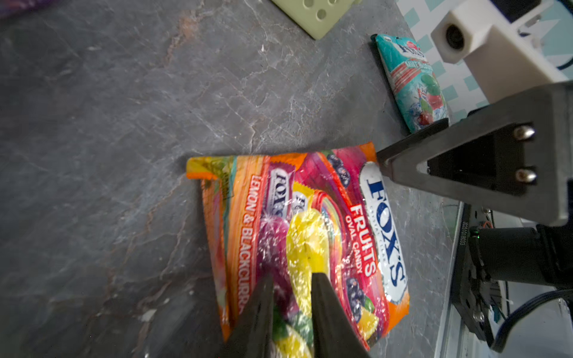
depth at the fruit bag @ 310,232 ... 0.11 m.
additional distance the spot at pixel 339,71 beyond the spot at pixel 295,173 ... 0.10 m.
depth of the spot at pixel 161,75 ... 0.12 m.
the spot at pixel 501,203 z distance from camera ... 0.11 m.
camera depth of the spot at pixel 167,52 ... 0.12 m.
depth to the spot at pixel 363,240 ... 0.13 m.
the spot at pixel 166,16 observed depth ... 0.13 m.
